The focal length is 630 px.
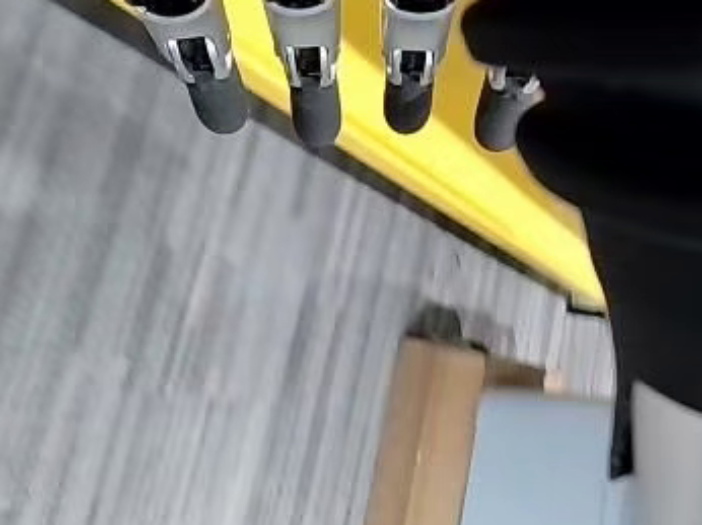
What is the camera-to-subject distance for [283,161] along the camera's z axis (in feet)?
2.42

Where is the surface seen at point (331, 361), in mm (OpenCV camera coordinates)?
(-25, 129, 823)

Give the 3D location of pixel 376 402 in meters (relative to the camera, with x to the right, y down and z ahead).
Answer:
(0.035, 0.196, 0.888)

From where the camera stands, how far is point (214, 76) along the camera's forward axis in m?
0.15

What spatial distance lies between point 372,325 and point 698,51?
2.719 feet

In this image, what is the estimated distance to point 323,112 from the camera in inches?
7.48

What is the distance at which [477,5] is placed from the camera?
6.7 cm

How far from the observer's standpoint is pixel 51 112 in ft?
1.79

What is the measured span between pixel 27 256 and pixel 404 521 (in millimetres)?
587

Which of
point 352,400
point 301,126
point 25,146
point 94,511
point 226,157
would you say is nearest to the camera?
point 301,126

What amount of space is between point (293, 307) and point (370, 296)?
0.13m

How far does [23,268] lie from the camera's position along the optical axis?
1.767 feet

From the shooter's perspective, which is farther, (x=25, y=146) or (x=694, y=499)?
(x=25, y=146)

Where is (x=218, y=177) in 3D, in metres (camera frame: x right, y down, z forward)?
(-0.141, -0.091, 0.673)

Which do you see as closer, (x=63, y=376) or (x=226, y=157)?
(x=63, y=376)

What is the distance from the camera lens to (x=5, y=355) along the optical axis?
1.755 ft

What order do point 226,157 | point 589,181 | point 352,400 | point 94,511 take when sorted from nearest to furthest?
point 589,181 < point 94,511 < point 226,157 < point 352,400

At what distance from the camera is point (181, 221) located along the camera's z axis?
2.120 feet

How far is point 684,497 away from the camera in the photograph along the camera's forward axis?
0.07 meters

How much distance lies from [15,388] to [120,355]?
0.10 m

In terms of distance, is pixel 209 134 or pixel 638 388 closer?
pixel 638 388

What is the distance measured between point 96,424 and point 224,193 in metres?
0.26

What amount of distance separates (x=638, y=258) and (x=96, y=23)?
1.979 ft
